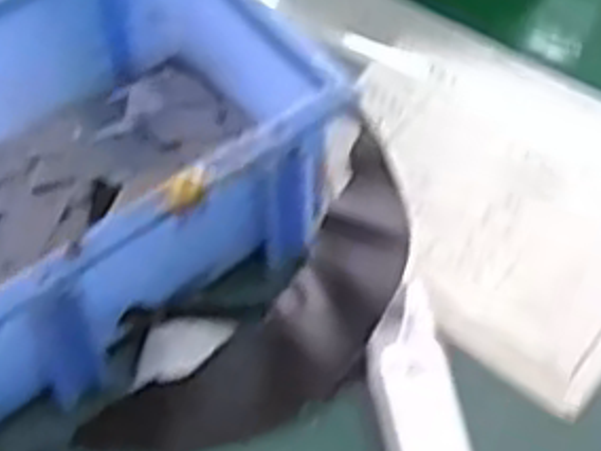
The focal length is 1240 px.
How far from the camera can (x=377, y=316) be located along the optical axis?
1.433 feet

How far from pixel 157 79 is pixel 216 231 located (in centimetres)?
10.4

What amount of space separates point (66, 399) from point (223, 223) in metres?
0.08

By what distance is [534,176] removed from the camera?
48.6 cm

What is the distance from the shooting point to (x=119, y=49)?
1.623ft

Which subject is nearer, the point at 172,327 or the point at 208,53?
the point at 172,327

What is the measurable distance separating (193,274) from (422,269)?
0.08 meters

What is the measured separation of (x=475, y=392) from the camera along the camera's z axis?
0.43 m

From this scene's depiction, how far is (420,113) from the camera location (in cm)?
50.1

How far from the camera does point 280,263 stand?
0.45m

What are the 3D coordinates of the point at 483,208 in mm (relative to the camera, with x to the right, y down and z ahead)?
(70, -6, 474)

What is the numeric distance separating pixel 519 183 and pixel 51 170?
0.591ft

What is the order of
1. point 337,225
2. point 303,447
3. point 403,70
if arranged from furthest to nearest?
point 403,70, point 337,225, point 303,447

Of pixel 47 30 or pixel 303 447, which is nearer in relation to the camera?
pixel 303 447

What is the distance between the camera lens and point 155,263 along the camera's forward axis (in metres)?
0.41

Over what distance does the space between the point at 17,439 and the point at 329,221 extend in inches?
5.25

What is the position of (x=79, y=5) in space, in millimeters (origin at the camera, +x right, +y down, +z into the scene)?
(-83, -83, 466)

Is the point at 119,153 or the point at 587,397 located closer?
the point at 587,397

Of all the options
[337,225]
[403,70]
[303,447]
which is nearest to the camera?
[303,447]

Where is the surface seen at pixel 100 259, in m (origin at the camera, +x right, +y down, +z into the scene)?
(-0.061, 0.010, 0.382)

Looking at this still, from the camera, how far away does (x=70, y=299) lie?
38.4 cm

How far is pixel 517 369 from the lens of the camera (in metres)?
0.44

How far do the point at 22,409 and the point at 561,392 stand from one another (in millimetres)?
186
